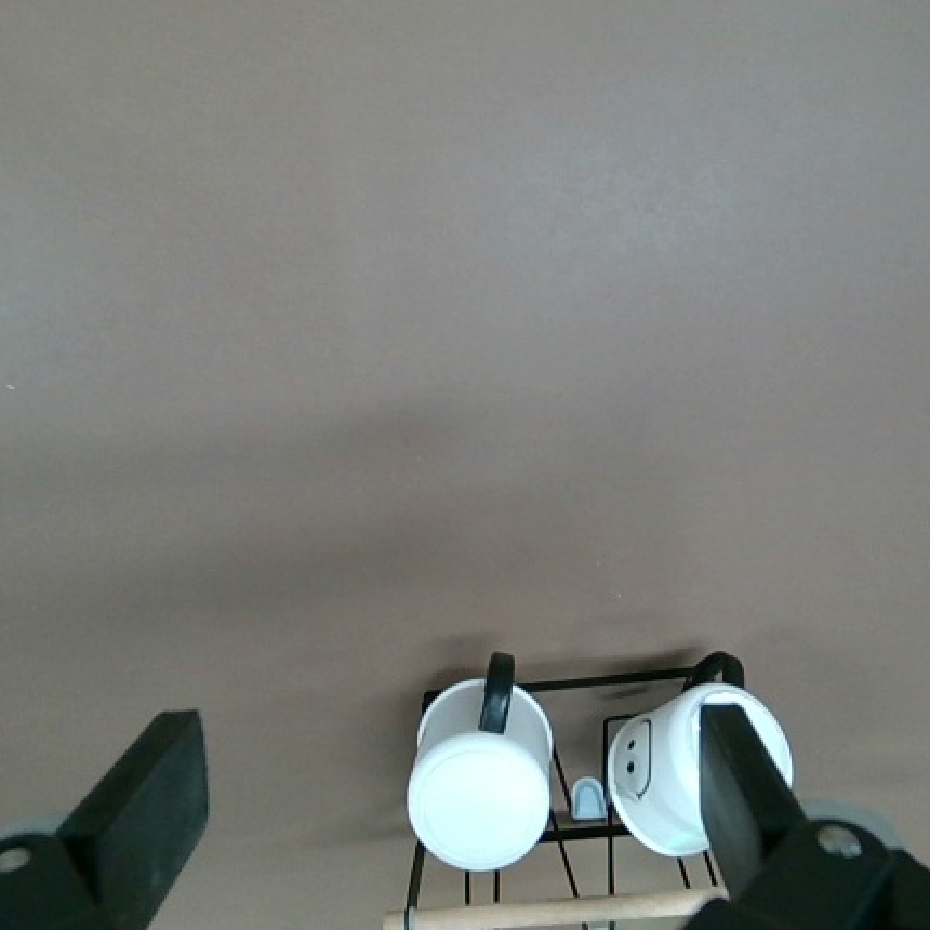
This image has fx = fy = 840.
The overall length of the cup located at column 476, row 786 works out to 11.8 cm.
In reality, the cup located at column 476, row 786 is 8.4 cm wide.
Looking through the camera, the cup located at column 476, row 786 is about 50.1 cm away.
